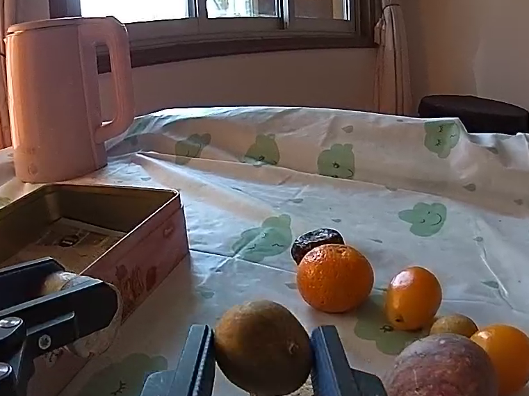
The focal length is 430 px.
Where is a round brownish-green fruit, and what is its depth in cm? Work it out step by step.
Pixel: (263, 348)
Edge pixels: (215, 349), (311, 349)
Size in pixels = 311 - 215 = 96 px
Real size ≈ 2.6 cm
Depth = focal length · real size / size in pixels = 430 · 2.6 / 96 = 11.6 cm
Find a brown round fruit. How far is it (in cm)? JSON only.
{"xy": [445, 379], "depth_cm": 14.7}
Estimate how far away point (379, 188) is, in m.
0.43
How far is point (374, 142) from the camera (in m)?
0.46
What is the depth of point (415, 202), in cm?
40.0
